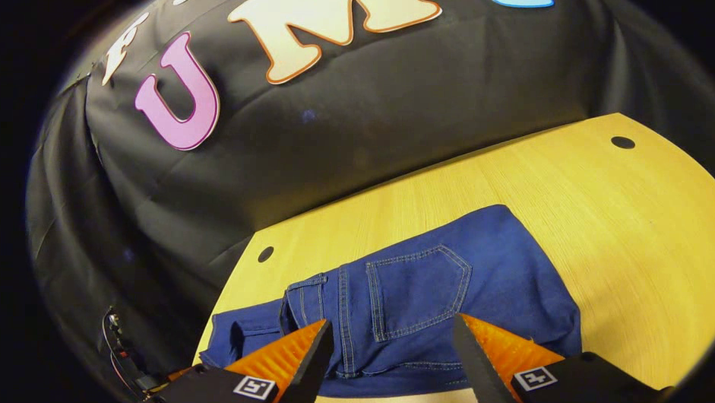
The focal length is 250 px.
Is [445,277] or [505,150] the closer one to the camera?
[445,277]

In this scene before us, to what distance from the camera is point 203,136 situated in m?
0.47

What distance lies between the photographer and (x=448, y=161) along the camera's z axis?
0.51m

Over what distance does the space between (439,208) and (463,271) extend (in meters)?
0.19

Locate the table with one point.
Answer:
(625, 243)

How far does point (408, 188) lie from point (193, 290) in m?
1.00

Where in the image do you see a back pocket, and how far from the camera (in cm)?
[420,289], 25.3 cm

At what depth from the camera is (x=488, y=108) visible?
415 millimetres

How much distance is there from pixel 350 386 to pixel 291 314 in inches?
6.25

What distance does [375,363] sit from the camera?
8.10 inches

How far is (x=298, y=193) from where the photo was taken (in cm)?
59.1

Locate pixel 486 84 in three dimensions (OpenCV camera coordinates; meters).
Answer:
(0.243, -0.271, 0.381)

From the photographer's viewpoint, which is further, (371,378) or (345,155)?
(345,155)

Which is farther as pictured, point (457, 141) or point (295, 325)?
point (457, 141)

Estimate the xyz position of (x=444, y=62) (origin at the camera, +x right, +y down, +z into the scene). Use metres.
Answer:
(0.150, -0.300, 0.366)

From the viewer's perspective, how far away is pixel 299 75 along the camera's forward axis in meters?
0.40

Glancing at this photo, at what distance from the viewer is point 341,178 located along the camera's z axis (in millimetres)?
559

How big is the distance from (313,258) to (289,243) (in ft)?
0.40

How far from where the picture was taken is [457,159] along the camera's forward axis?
50.4cm
